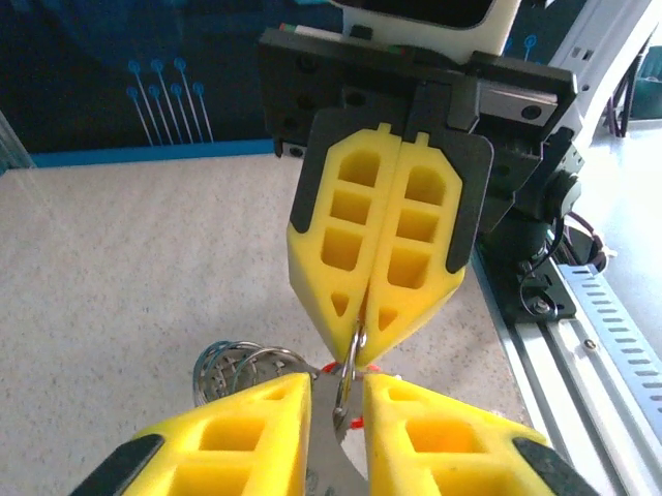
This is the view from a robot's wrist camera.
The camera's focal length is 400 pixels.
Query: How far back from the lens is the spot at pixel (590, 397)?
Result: 329 millimeters
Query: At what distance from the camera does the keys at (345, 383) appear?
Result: 109 millimeters
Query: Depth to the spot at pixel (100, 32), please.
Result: 592 millimeters
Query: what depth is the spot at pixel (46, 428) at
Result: 340 millimeters
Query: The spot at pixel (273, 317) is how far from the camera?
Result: 412 millimeters
